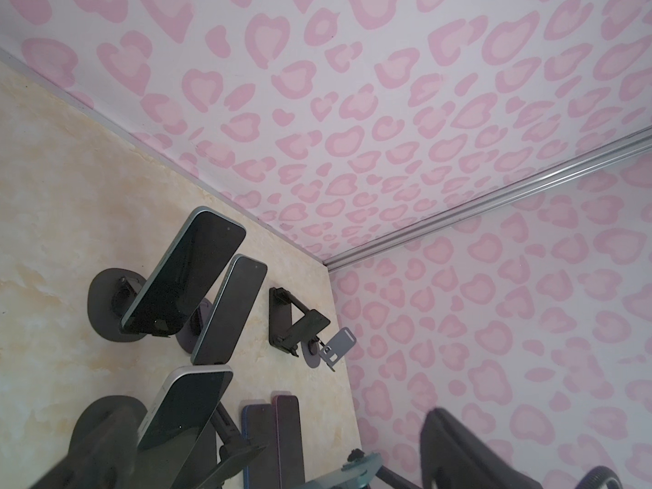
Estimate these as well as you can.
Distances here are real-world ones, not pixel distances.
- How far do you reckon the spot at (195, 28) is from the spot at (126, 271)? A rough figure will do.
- 12 in
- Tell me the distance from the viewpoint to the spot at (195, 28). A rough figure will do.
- 14 in
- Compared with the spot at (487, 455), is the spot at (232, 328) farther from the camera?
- yes
